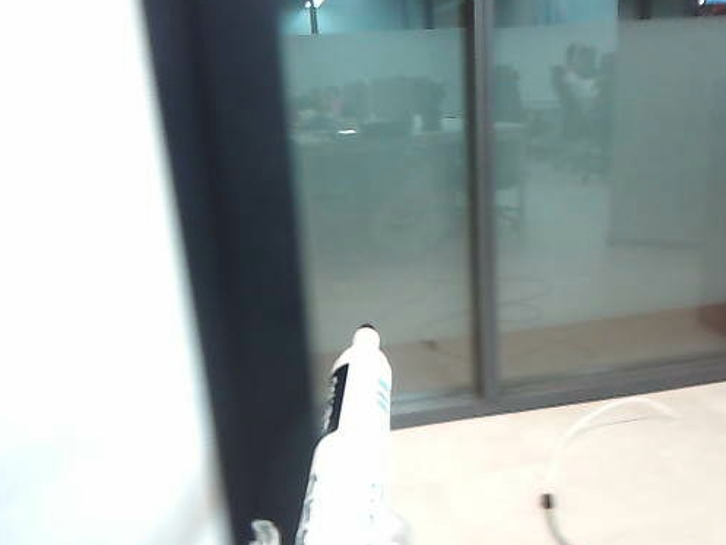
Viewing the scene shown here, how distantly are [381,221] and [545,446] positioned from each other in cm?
80.4

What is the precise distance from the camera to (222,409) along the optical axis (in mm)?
208

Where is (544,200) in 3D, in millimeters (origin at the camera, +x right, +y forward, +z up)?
(530, 1934, 209)

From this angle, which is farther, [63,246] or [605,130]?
[605,130]

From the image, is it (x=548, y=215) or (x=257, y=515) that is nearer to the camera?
(x=257, y=515)

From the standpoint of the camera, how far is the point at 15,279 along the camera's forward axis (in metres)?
0.194

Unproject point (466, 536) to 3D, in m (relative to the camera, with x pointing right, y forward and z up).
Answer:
(0.241, 1.523, -0.616)

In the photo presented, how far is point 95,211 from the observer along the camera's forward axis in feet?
0.631

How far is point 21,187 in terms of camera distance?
0.188 meters

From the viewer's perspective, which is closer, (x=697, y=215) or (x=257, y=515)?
(x=257, y=515)

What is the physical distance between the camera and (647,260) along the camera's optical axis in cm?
205.7

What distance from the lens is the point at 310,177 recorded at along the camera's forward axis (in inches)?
70.69

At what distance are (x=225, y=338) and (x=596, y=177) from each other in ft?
6.275

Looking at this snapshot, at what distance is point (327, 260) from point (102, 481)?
165.9 centimetres

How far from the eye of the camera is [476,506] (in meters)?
1.635

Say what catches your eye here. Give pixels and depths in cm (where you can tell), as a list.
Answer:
- glass partition [542, 164]
- whiteboard [29, 311]: 19.7 cm
- pen [352, 462]

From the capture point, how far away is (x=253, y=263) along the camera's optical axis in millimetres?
187

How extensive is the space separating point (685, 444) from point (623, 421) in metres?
0.197
